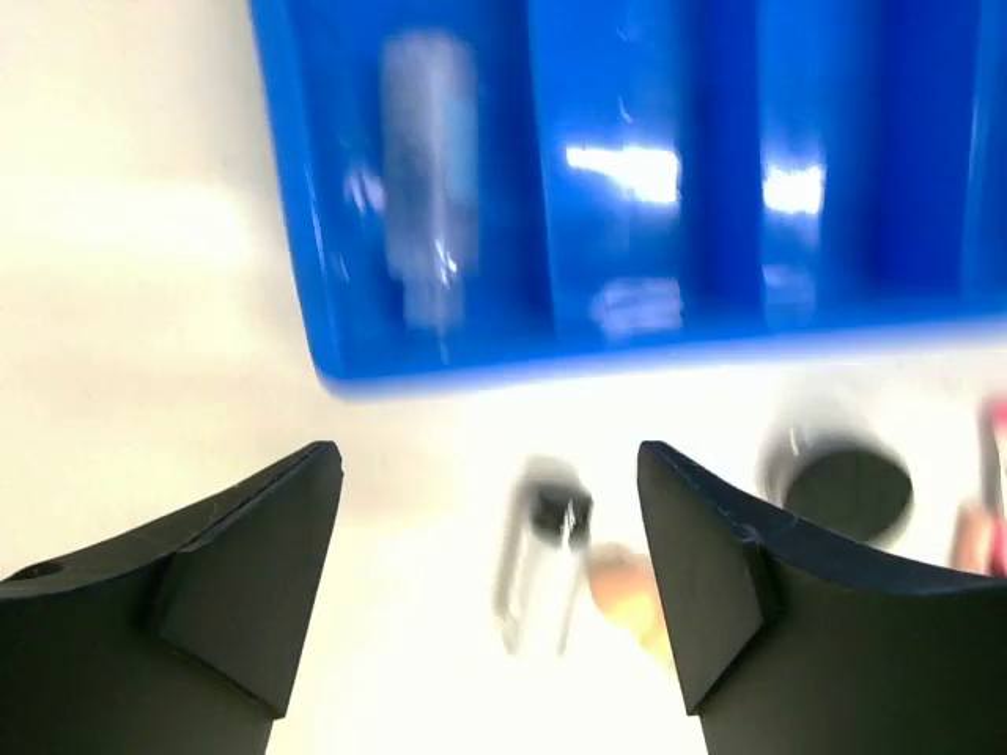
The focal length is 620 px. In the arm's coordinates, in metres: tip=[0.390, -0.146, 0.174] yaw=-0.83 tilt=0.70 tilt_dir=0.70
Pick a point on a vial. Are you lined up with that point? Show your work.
Vial: at (551, 565)
Spot straight below the gripper: (487, 357)
Gap right in the image ≈ 0.030 m
Gap up in the image ≈ -0.101 m
Image right, in the arm's axes = (cos(yaw), sin(yaw)) = (cos(-0.83), sin(-0.83)) = (0.675, -0.738)
Image up, in the arm's axes = (-sin(yaw), cos(yaw)) = (0.738, 0.675)
Move = gap right × image right + gap up × image up = 0.030 × (0.675, -0.738) + (-0.101) × (0.738, 0.675) = (-0.054, -0.090) m
Goal = tip + move = (0.390, -0.146) + (-0.054, -0.090) = (0.336, -0.236) m
Length of the move = √((-0.054)² + (-0.090)²) = 0.105 m
Lined up (within 0.02 m)? 0.105 ≥ 0.02, so no
